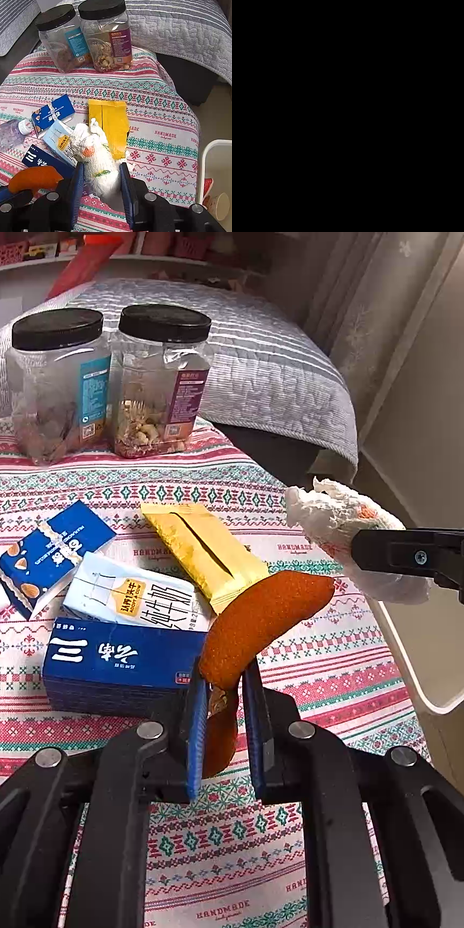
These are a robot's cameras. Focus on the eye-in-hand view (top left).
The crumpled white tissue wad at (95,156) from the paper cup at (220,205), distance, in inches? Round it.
Best guess: 18 in.
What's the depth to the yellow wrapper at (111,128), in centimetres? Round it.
26 cm.
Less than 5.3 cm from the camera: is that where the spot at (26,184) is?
Nope
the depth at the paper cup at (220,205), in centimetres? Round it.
Close to 33 cm.
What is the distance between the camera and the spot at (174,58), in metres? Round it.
That's 0.38 m.
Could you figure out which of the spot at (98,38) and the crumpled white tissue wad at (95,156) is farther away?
The spot at (98,38) sits farther back.
